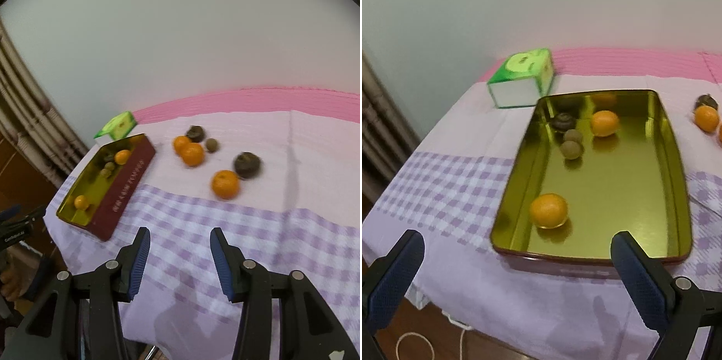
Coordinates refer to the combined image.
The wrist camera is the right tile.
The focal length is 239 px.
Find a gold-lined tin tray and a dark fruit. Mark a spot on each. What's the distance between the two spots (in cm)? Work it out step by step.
Gold-lined tin tray: at (667, 174), depth: about 23.7 cm
Dark fruit: at (562, 122), depth: about 32.3 cm
Offset across the image: about 13.1 cm
Depth offset = 32.3 - 23.7 = 8.6 cm
Straight-line distance = sqrt(offset across the image^2 + depth offset^2) = sqrt(13.1^2 + 8.6^2) = 15.7 cm
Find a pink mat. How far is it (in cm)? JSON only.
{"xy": [709, 65], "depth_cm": 34.9}
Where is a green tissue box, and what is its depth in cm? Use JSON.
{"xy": [522, 77], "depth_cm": 38.3}
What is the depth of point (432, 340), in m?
0.62
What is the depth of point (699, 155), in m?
0.24
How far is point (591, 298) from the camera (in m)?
0.18
